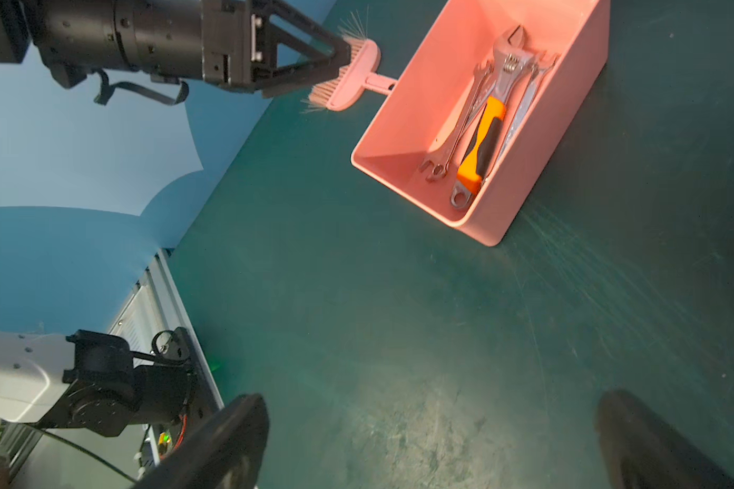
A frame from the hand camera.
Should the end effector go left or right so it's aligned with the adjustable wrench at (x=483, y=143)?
Right.

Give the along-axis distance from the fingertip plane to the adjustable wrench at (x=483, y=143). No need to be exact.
Approx. 0.30 m.

